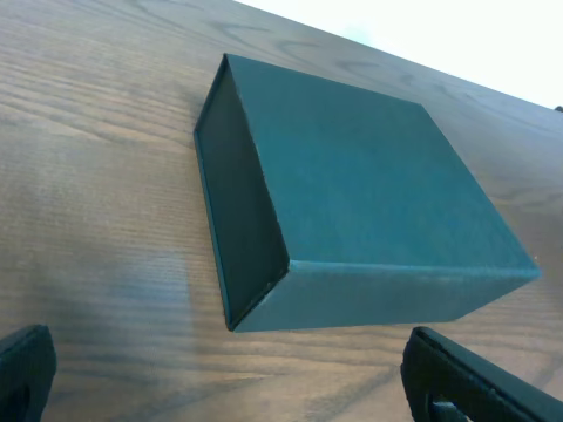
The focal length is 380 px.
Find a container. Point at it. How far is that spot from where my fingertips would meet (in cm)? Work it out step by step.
Where the fingertips would meet: at (222, 346), depth ~ 9.5 cm
Container: at (363, 211), depth ~ 22.3 cm
Forward = object depth - fingertip depth = 22.3 - 9.5 = 12.8 cm
Right of the fingertips ~ 8.1 cm
Down from the fingertips ~ -3.4 cm
Total distance = sqrt(forward**2 + right**2 + down**2) = sqrt(12.8**2 + 8.1**2 + (-3.4)**2) = 15.5 cm
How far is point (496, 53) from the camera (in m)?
0.738
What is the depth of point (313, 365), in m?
0.246
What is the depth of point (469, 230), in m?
0.255
